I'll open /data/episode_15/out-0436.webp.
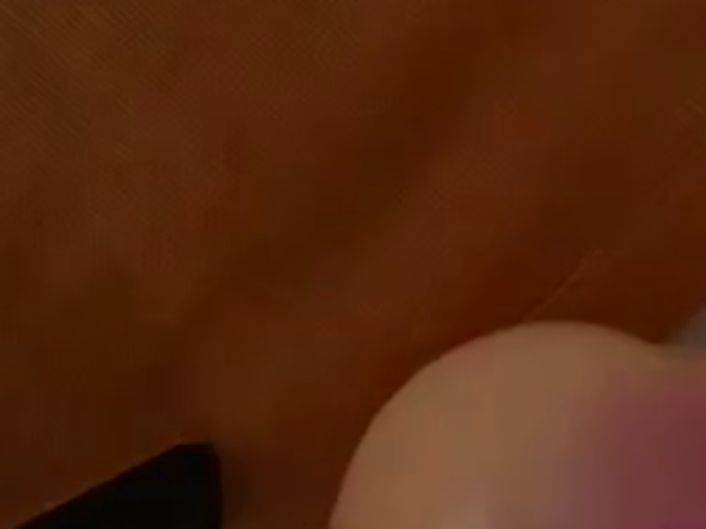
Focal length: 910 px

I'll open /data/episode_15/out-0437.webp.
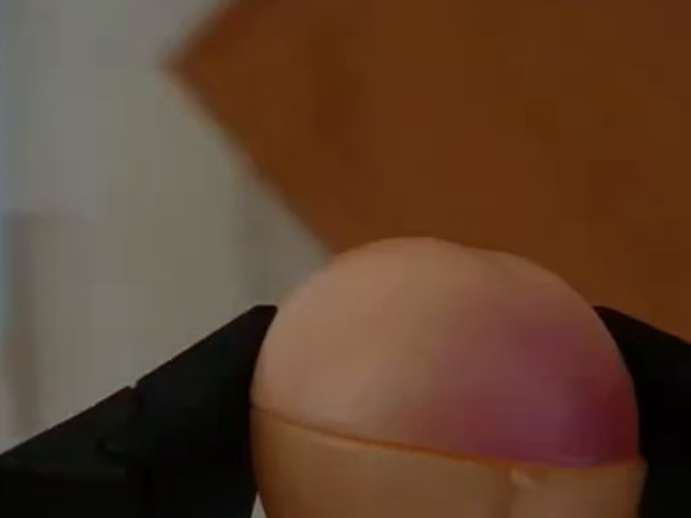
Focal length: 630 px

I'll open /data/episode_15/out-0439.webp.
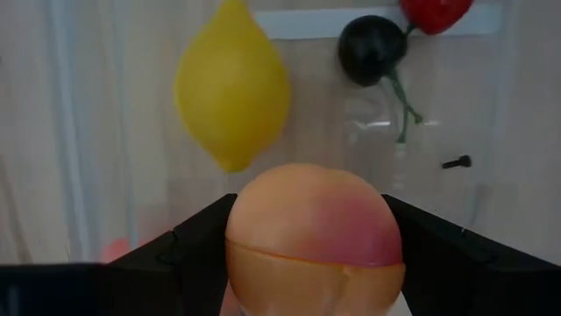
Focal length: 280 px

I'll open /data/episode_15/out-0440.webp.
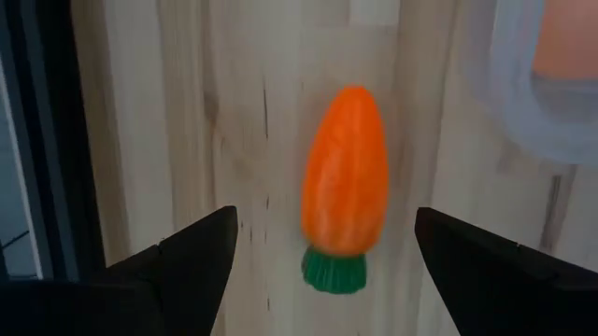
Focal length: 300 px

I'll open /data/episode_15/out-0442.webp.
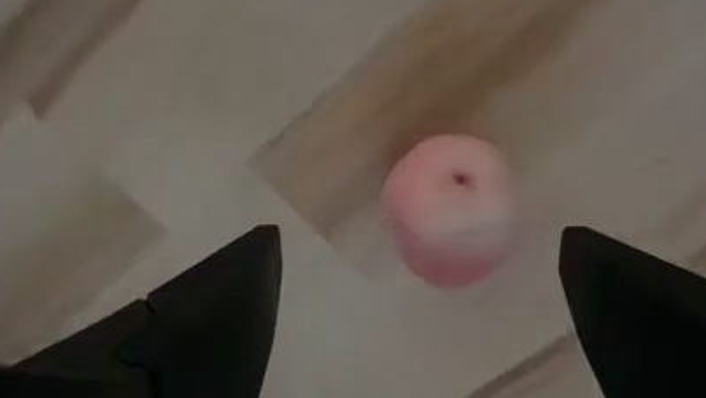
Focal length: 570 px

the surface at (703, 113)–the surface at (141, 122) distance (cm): 12.6
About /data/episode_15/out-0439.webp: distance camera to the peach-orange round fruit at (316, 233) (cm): 7.2
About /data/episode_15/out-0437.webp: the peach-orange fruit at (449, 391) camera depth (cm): 7.3
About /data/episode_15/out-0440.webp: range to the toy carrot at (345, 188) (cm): 12.1
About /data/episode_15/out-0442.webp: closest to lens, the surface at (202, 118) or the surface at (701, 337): surface at (701, 337)
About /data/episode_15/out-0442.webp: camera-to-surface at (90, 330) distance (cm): 6.9
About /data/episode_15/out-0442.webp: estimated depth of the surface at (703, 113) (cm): 12.3
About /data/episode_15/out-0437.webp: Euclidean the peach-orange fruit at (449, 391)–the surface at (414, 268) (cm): 1.8
